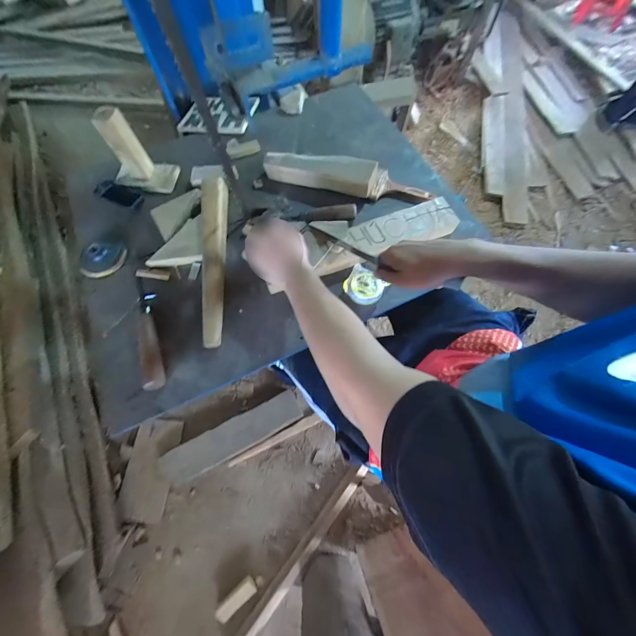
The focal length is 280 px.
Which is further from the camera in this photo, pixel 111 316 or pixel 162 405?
pixel 111 316

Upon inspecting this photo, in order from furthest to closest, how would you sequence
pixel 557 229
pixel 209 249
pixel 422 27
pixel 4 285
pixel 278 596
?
pixel 557 229
pixel 422 27
pixel 4 285
pixel 278 596
pixel 209 249

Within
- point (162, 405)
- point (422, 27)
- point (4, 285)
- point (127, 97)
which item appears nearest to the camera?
point (162, 405)

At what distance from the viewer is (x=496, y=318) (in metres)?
0.52

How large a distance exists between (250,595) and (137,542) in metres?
0.43

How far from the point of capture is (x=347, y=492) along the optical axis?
102.3cm

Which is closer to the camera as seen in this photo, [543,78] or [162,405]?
[162,405]

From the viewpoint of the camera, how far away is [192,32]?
0.70 m

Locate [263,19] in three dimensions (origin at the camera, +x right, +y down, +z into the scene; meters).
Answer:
(-0.144, -0.794, 0.745)

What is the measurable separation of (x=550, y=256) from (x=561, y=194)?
170.8cm

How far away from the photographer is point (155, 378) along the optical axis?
18.17 inches

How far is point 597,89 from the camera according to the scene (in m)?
1.77

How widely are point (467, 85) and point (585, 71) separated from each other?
802mm

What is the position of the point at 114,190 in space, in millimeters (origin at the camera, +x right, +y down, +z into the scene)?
(-446, -281, 614)

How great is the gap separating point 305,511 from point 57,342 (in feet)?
3.81

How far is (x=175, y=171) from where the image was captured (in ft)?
2.16

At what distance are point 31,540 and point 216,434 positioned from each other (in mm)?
562

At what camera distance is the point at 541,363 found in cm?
31.2

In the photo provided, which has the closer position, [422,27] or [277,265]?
[277,265]

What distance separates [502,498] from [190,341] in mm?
493

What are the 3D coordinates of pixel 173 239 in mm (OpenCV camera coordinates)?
(-289, -157, 558)

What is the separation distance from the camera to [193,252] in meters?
0.56

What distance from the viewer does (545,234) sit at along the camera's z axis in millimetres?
1466
